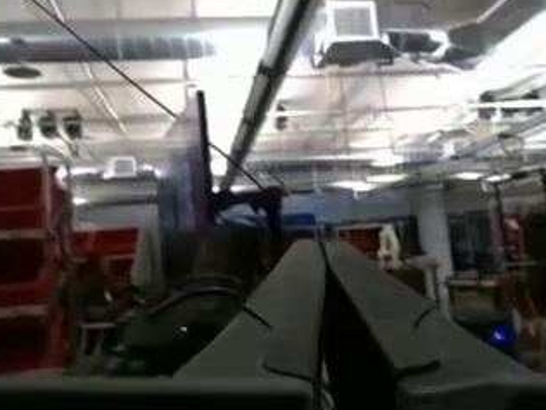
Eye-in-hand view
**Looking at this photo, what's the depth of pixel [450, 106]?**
around 16.6 ft

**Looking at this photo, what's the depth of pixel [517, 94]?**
around 16.5 ft

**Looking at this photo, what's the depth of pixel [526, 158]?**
around 16.5 ft

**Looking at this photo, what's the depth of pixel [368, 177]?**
around 16.8 ft

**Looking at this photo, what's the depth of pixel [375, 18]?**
around 11.5 ft

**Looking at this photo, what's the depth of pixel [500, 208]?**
around 16.3 ft

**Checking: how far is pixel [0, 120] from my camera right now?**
around 14.5 ft

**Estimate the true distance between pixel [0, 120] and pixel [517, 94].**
around 14.6 ft

